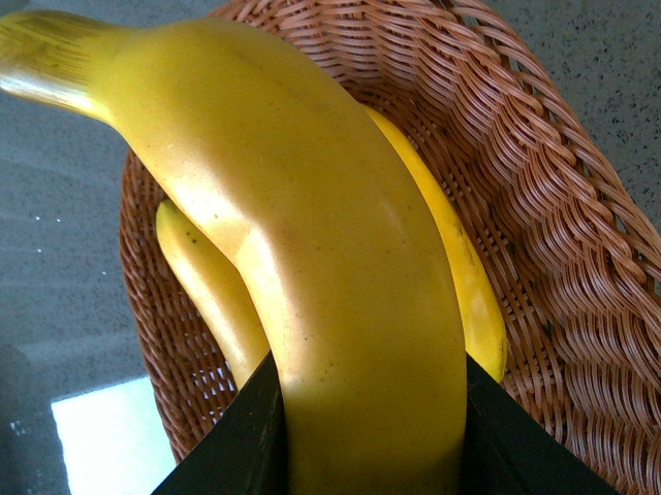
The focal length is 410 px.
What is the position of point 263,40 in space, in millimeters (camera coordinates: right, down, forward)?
(-12, -38, 73)

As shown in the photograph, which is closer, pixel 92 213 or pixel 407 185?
pixel 407 185

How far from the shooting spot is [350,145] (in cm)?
6.9

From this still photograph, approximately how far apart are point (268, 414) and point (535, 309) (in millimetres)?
170

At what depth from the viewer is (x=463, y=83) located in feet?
0.61

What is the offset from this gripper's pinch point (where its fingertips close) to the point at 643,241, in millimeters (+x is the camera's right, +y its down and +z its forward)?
(101, -26, 41)

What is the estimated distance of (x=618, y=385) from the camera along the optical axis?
162mm

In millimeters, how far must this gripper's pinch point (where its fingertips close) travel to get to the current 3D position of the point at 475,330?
98

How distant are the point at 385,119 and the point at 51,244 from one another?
1.144ft

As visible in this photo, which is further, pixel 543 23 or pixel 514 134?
pixel 543 23

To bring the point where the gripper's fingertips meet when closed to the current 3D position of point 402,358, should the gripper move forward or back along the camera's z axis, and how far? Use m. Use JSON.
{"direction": "back", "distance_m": 0.033}

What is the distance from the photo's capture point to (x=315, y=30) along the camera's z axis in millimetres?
219

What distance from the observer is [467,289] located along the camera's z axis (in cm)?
18.4

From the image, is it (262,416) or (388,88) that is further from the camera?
(388,88)

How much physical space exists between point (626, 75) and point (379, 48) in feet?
0.40

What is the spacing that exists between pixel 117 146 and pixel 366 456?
1.216 ft

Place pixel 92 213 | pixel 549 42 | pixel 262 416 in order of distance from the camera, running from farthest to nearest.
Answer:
pixel 92 213 → pixel 549 42 → pixel 262 416

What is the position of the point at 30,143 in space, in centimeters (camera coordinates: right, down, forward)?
(-30.6, -11.1, 41.6)

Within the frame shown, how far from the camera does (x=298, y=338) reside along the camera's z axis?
0.07 m

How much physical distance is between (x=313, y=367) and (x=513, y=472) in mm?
34

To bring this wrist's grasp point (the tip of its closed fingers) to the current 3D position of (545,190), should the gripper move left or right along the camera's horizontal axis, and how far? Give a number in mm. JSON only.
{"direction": "right", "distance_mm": 80}

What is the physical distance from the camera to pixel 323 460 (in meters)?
0.07

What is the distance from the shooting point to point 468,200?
0.713 ft

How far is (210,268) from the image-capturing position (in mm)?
228

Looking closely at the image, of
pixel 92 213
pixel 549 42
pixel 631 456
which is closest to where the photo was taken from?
pixel 631 456

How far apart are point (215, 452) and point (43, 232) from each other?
0.43 meters

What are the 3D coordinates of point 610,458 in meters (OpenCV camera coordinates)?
(0.115, 0.085, 0.167)
